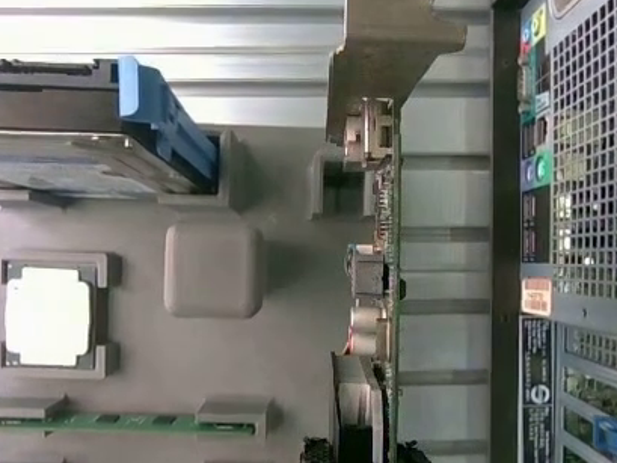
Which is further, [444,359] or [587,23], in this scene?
[444,359]

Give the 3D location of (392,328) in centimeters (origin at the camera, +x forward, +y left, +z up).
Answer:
(14.1, -2.0, -2.3)

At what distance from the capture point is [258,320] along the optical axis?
32.2 cm

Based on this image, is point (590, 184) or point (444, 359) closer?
point (590, 184)

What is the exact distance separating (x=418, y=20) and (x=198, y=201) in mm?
186

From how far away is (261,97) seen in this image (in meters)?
0.334

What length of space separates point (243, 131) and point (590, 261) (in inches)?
7.37

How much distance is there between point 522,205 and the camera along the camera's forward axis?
12.16 inches

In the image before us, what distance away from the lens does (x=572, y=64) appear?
0.255 m

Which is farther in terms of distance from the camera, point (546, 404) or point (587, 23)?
point (546, 404)

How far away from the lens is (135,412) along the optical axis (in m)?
0.318

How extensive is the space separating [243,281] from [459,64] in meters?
0.213

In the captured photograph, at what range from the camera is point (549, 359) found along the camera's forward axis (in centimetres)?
30.7

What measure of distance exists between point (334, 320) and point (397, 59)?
21.4 cm

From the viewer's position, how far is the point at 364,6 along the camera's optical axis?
11.7 cm

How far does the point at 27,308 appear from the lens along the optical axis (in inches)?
12.06

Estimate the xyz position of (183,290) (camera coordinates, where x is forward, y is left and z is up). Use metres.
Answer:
(0.182, 0.038, -0.018)

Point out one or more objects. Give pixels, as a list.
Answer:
- gpu (374, 293)
